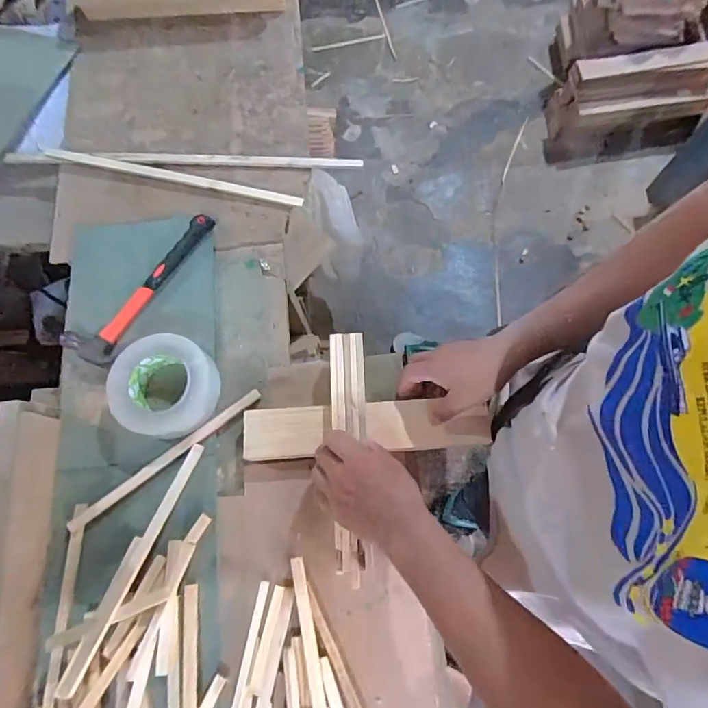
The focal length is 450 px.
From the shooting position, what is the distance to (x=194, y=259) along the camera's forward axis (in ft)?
2.230

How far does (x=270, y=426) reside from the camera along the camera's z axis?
0.572 m

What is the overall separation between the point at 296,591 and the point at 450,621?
0.223 meters

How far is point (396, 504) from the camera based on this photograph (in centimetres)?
44.8

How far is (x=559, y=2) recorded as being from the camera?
1804 mm

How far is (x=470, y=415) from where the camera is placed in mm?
567

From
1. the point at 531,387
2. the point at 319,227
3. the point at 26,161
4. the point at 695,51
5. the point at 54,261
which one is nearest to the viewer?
the point at 531,387

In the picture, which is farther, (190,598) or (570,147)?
(570,147)

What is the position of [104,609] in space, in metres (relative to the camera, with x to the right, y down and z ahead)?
(-0.284, 0.291, 0.511)

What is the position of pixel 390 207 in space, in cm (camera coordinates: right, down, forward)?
(13.3, -53.4, 163.0)

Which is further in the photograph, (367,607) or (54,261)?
(54,261)

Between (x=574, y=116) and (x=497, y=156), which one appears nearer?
(x=574, y=116)

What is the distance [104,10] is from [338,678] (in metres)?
1.185

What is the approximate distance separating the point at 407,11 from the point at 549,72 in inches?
26.07

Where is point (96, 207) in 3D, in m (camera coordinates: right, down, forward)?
(-0.412, -0.234, 0.718)

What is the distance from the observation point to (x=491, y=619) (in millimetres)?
362

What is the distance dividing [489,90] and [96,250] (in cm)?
163.9

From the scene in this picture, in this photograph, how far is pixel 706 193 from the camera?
0.355 m

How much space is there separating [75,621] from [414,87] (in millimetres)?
1963

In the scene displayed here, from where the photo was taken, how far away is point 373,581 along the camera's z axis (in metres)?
0.542

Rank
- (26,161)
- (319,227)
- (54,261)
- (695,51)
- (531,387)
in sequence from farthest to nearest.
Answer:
(695,51) → (319,227) → (26,161) → (54,261) → (531,387)

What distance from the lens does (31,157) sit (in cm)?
78.1

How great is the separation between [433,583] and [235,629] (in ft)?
0.893
